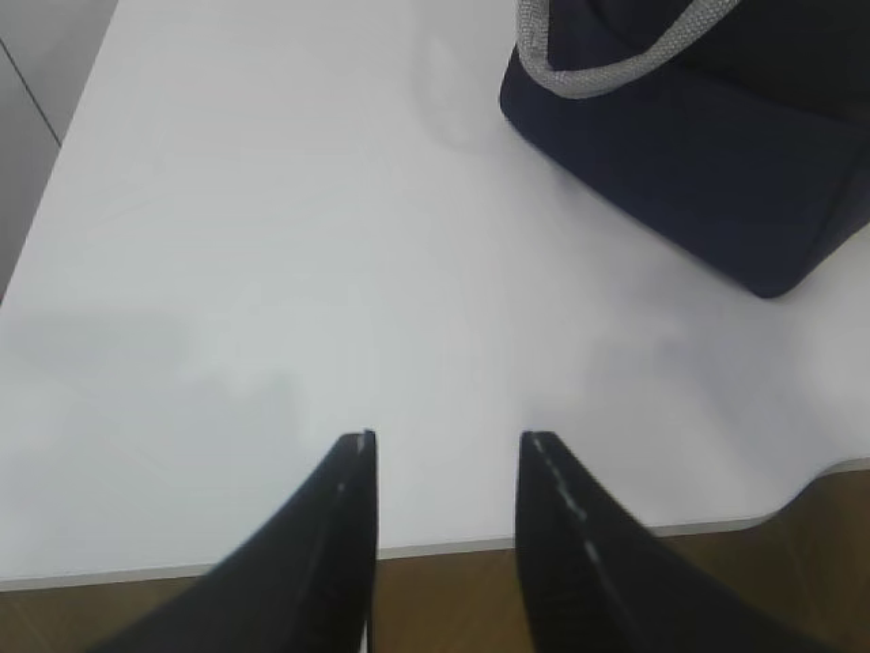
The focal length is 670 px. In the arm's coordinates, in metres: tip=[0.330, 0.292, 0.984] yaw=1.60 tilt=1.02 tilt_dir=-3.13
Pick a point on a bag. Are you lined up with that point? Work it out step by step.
Bag: pixel (707, 151)
Going straight down, the gripper lands: below the picture
Offset right in the picture ≈ 0.138 m
Offset up in the picture ≈ 0.223 m
Picture right, in the arm's axes = (cos(yaw), sin(yaw)) = (cos(1.60), sin(1.60)) = (-0.029, 1.000)
Picture up, in the arm's axes = (-sin(yaw), cos(yaw)) = (-1.000, -0.029)
Move = offset right * picture right + offset up * picture up = 0.138 * (-0.029, 1.000) + 0.223 * (-1.000, -0.029) = (-0.227, 0.132) m
New position = tip + move = (0.330, 0.292) + (-0.227, 0.132) = (0.103, 0.424) m
Distance to move = sqrt((-0.227)^2 + 0.132^2) = 0.263 m
Lined up (within 0.02 m)? 0.263 >= 0.02, so no
